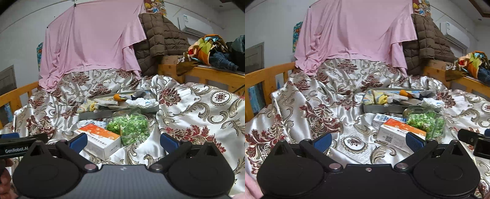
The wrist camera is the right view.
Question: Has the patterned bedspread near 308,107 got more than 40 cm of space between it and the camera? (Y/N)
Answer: N

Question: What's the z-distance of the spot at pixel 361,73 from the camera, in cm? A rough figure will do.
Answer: 81 cm

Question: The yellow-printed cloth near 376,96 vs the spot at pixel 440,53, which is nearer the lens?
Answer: the yellow-printed cloth near 376,96

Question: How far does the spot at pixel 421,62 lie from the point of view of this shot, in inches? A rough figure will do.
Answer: 36 in

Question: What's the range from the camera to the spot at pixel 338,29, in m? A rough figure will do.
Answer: 1.00 m

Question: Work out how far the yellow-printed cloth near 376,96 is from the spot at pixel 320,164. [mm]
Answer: 422 mm

